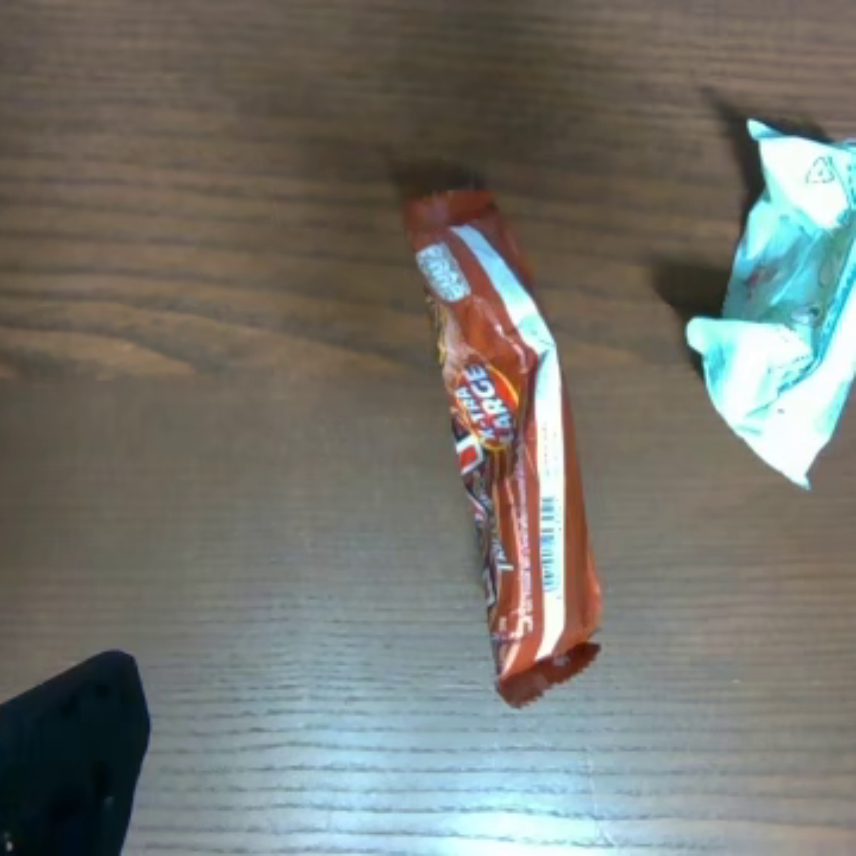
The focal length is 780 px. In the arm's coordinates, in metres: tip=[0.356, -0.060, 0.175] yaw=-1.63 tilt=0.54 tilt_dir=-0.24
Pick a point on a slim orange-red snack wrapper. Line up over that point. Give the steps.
Slim orange-red snack wrapper: pixel (502, 372)
Going straight down, the gripper lands at: (450, 559)
Offset right in the picture ≈ 0.015 m
Offset up in the picture ≈ 0.065 m
Picture right, in the arm's axes = (cos(yaw), sin(yaw)) = (cos(-1.63), sin(-1.63)) = (-0.059, -0.998)
Picture up, in the arm's axes = (-sin(yaw), cos(yaw)) = (0.998, -0.059)
Move = offset right × picture right + offset up × picture up = 0.015 × (-0.059, -0.998) + 0.065 × (0.998, -0.059) = (0.064, -0.019) m
New position = tip + move = (0.356, -0.060) + (0.064, -0.019) = (0.420, -0.079) m
Length of the move = √(0.064² + (-0.019)²) = 0.067 m
Lined up to begin with (within 0.02 m)? 0.067 ≥ 0.02, so no
